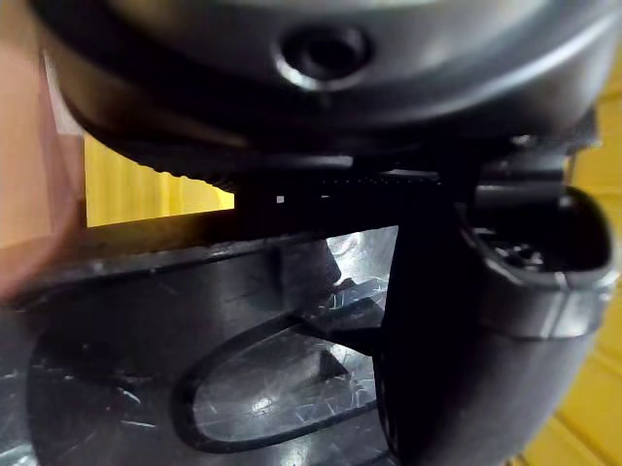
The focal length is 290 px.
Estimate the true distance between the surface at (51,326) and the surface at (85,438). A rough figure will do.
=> 5 cm
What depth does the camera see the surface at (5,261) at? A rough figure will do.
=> 10 cm
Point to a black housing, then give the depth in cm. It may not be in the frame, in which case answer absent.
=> (147,388), 11 cm
